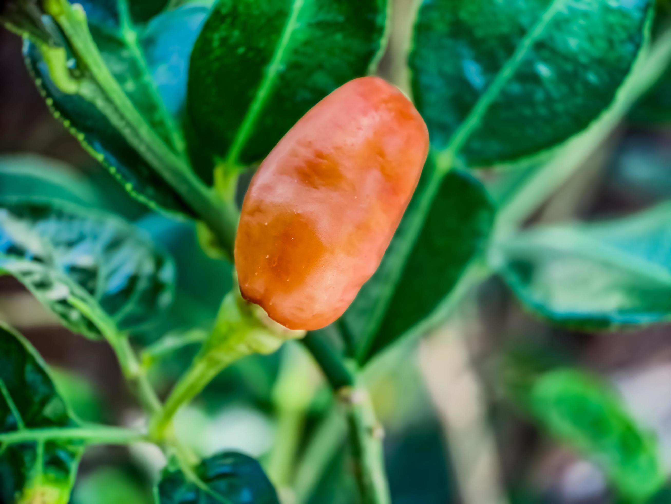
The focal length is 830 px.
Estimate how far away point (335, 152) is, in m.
0.073
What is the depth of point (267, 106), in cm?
9.3
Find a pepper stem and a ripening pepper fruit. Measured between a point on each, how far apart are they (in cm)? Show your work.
Pepper stem: pixel (222, 353), depth ≈ 8.8 cm
Ripening pepper fruit: pixel (329, 204), depth ≈ 7.4 cm
Offset in the image plane ≈ 1.9 cm
Depth offset = 8.8 − 7.4 = 1.4 cm
Total distance = √(offset in the image plane² + depth offset²) = √(1.9² + 1.4²) = 2.4 cm
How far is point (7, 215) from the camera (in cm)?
10.1
